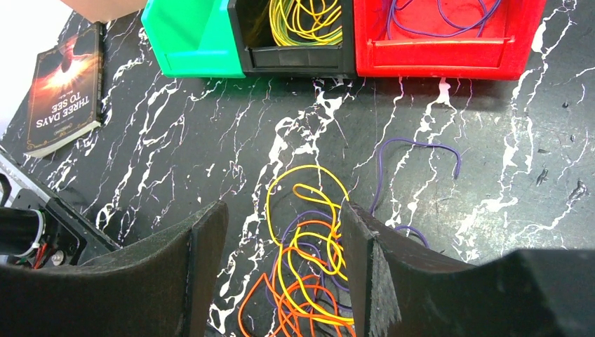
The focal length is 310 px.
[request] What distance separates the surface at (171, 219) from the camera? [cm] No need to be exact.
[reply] Its depth is about 34 centimeters.
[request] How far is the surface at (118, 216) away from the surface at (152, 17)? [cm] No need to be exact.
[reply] 24 centimeters or so.
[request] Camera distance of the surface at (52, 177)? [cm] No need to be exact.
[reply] 46 centimeters, roughly.
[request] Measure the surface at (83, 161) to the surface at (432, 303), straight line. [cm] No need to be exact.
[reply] 52 centimeters or so.
